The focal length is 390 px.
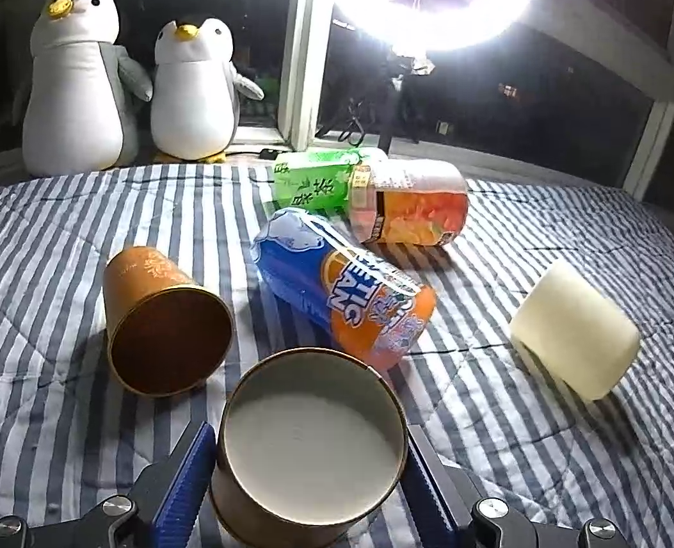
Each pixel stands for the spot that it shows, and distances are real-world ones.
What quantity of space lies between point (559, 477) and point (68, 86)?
2.089ft

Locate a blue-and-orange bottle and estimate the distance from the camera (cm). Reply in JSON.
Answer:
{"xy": [345, 295], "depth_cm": 23.8}

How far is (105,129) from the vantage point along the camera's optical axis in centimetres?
43.4

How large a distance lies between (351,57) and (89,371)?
57.0 centimetres

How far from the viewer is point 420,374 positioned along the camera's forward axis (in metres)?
0.263

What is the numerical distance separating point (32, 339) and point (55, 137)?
1.060 ft

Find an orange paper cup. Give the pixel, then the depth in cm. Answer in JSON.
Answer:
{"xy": [304, 503], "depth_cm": 8.5}

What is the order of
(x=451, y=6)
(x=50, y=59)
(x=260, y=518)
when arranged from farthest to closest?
(x=451, y=6) → (x=50, y=59) → (x=260, y=518)

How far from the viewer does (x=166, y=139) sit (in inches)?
19.35

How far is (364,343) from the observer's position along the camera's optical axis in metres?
0.226

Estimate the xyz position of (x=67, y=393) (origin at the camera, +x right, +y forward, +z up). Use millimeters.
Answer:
(-169, 197, -71)

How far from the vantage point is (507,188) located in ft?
1.909

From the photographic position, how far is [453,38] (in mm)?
448

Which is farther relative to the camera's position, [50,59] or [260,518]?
[50,59]

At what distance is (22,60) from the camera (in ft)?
1.396

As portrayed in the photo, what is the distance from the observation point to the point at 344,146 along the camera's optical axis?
0.609 m

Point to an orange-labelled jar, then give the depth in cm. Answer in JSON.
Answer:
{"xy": [409, 205], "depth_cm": 34.8}

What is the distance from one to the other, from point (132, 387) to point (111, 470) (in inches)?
1.94

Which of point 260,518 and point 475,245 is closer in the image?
point 260,518

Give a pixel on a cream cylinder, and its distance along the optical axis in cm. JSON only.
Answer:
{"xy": [576, 330], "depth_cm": 25.1}

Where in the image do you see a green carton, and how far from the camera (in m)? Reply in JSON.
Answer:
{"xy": [317, 186], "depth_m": 0.397}

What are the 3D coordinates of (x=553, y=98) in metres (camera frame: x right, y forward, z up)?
(0.466, 0.698, 0.388)
